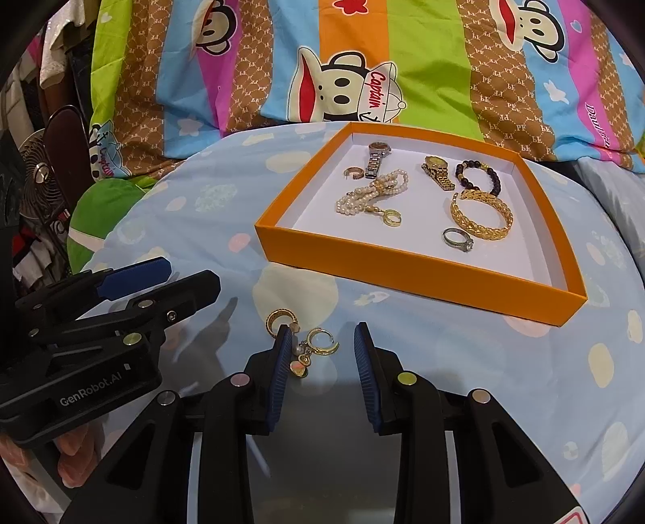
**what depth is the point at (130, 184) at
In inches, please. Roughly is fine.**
16 in

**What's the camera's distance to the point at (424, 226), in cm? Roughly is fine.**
17 cm

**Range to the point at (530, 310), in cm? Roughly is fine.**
11 cm

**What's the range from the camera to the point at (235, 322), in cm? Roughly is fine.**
14 cm

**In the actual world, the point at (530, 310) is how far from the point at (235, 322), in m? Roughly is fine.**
0.17 m

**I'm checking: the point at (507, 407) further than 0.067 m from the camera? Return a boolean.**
true

